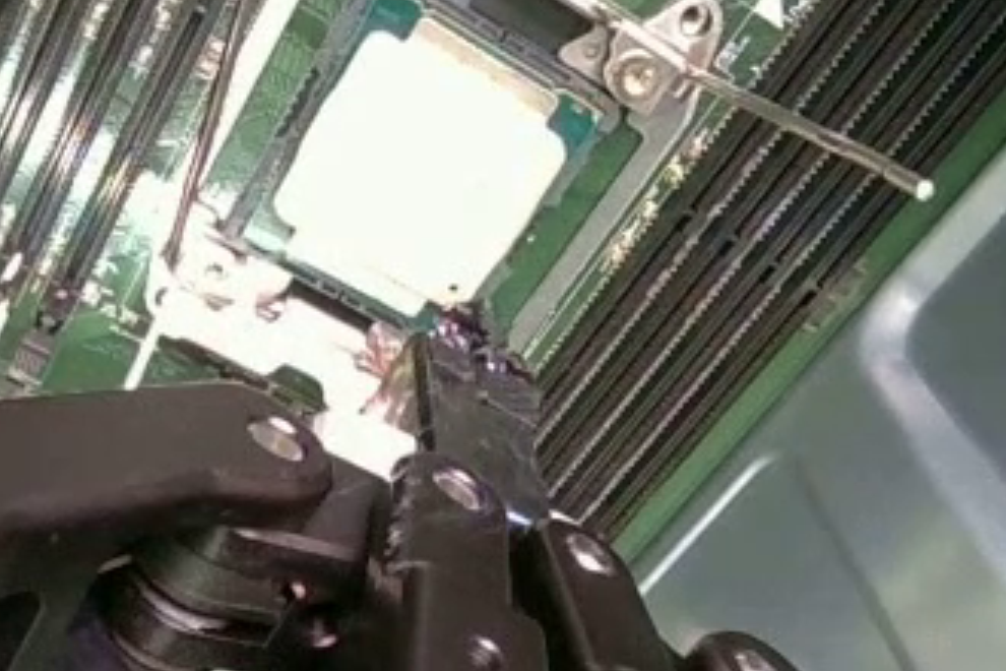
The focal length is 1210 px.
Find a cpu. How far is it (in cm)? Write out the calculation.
Location: (428, 163)
Edges: (363, 290), (485, 52)
Size in the image = sqrt((485 - 363)**2 + (290 - 52)**2) = 267 px
Physical size ~ 4.8 cm
Depth = focal length * physical size / size in the image = 1210 * 4.8 / 267 = 21.8 cm
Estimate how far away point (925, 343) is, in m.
0.23
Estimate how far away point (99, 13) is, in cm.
20.6
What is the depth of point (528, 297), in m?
0.24
